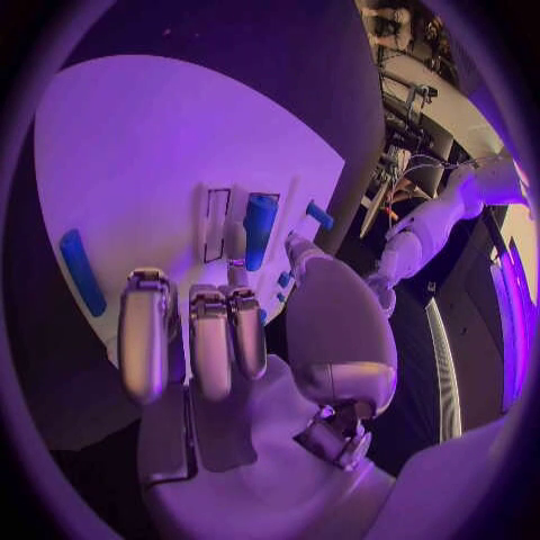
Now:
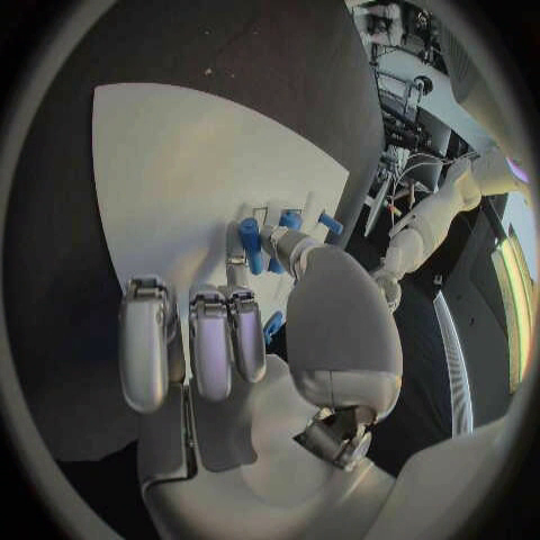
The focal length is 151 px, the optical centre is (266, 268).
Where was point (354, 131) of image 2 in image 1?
[352, 118]
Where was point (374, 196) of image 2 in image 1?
[371, 197]
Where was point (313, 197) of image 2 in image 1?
[299, 182]
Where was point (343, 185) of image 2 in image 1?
[338, 175]
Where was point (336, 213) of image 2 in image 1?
[329, 206]
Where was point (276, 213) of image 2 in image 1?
[247, 194]
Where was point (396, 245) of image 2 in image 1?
[393, 249]
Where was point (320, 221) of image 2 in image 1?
[308, 213]
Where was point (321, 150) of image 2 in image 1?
[311, 129]
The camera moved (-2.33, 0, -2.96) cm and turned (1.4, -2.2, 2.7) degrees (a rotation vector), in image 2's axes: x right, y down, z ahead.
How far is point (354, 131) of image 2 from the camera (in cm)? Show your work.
Match in image 1: (352, 118)
Lens distortion: too large to triangulate
Depth ≈ 22.3 cm
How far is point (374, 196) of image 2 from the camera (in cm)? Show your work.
Match in image 1: (371, 197)
Lens distortion: too large to triangulate
Depth ≈ 133.1 cm
